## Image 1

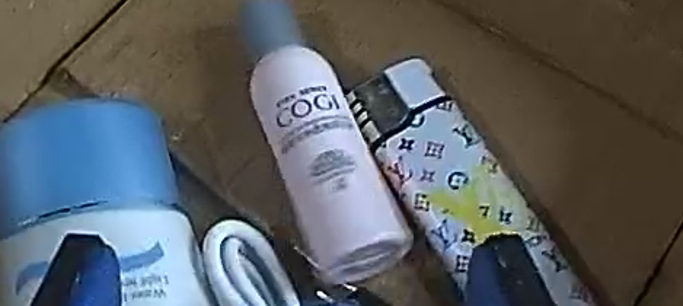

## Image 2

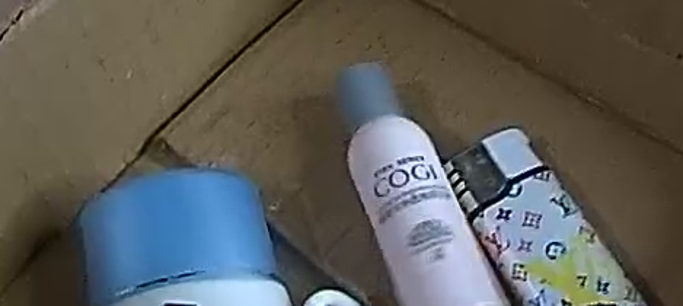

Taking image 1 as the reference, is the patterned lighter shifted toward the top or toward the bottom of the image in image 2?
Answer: toward the bottom
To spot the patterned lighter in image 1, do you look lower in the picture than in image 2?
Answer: no
